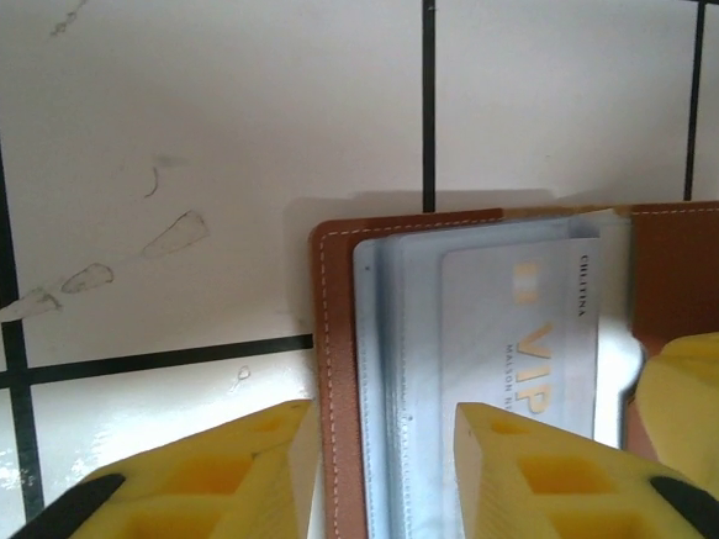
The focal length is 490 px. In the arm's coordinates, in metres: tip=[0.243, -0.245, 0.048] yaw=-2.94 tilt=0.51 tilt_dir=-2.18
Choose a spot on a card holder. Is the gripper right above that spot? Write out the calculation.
Card holder: pixel (703, 259)
Going straight down, the gripper lands at: (335, 366)
Error right in the image ≈ 0.121 m
Error up in the image ≈ 0.023 m
Image right, in the arm's axes = (cos(yaw), sin(yaw)) = (cos(-2.94), sin(-2.94)) = (-0.980, -0.200)
Image up, in the arm's axes = (-sin(yaw), cos(yaw)) = (0.200, -0.980)
Move = error right × image right + error up × image up = 0.121 × (-0.980, -0.200) + 0.023 × (0.200, -0.980) = (-0.114, -0.047) m
Goal = tip + move = (0.243, -0.245) + (-0.114, -0.047) = (0.129, -0.292) m
Distance to move = √((-0.114)² + (-0.047)²) = 0.123 m
Lined up (within 0.02 m)? 0.123 ≥ 0.02, so no
